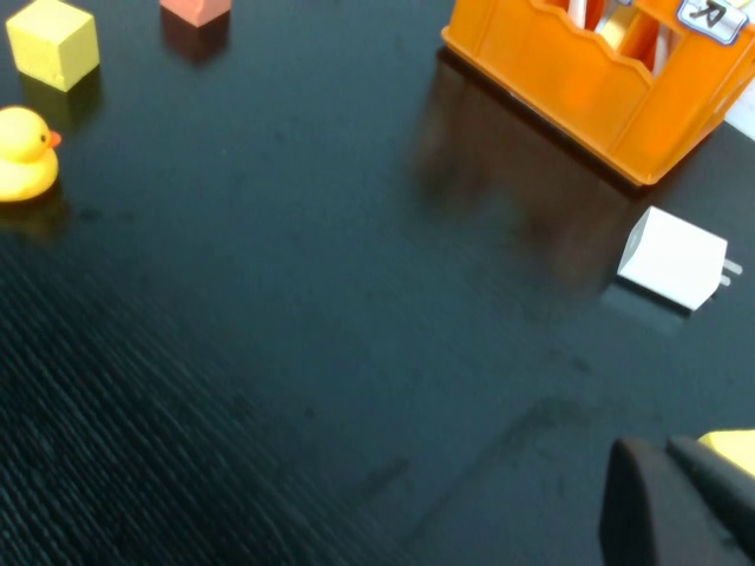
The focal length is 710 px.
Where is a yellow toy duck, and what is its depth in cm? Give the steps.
Pixel: (27, 140)
Edges: (30, 111), (30, 198)
Size in pixels = 198 − 111 = 87 px
Physical size ≈ 4.5 cm
Distance from the camera = focal length × physical size / size in pixels = 710 × 4.5 / 87 = 36.7 cm
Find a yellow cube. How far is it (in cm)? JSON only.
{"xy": [53, 34], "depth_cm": 42.6}
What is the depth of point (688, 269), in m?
0.431
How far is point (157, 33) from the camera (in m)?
0.489
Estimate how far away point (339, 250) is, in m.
0.416
